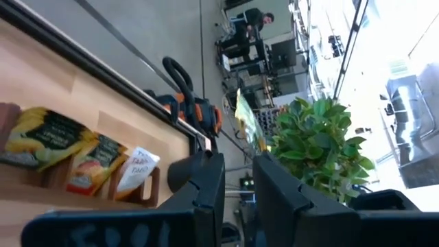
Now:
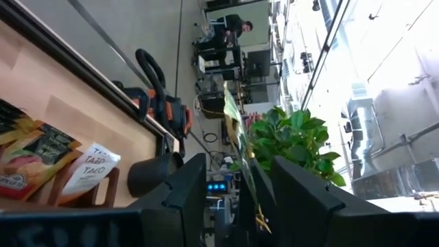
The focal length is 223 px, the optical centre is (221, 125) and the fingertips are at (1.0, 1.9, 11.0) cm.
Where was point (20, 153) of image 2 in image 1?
[85, 159]
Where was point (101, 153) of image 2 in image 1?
[144, 155]
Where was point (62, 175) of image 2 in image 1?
[115, 175]
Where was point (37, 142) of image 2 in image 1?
[95, 149]
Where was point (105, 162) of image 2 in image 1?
[148, 162]
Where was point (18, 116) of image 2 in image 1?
[82, 129]
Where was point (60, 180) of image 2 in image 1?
[115, 179]
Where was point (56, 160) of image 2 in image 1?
[110, 163]
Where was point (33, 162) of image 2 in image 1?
[94, 166]
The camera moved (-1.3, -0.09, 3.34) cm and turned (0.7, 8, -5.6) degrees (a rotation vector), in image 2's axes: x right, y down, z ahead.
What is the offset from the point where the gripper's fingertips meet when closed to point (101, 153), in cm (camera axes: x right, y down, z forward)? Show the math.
Match in image 1: (144, 155)
Lens distortion: small
Without the rotation = (144, 155) rotated by (-0.7, -8, 5.6) degrees = (104, 150)
Parallax in x = 104 - 101 = 3 px, too small to triangulate
Depth by eye ~ 30.7 cm
Right of the camera = (x - centre x) * depth / focal length = (101 - 221) * 30.7 / 223 = -16.5 cm
Down from the camera = (y - centre y) * depth / focal length = (153 - 125) * 30.7 / 223 = 3.9 cm
From the fingertips = (right, down, depth) - fingertips = (-16.5, 3.9, 30.7) - (1.0, 1.9, 11.0) = (-17.5, 2.0, 19.7) cm
Would closing now pinch that exact spot? no
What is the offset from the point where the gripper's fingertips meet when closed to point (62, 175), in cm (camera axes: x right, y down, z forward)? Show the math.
Match in image 1: (115, 175)
Lens distortion: small
Without the rotation = (115, 175) rotated by (-0.7, -8, 5.6) degrees = (68, 169)
Parallax in x = 68 - 62 = 6 px, too small to triangulate
Depth by eye ~ 26.9 cm
Right of the camera ~ -19.5 cm
Down from the camera ~ 6.1 cm
From the fingertips = (right, down, depth) - fingertips = (-19.5, 6.1, 26.9) - (1.0, 1.9, 11.0) = (-20.5, 4.2, 15.9) cm
Would closing now pinch that exact spot? no
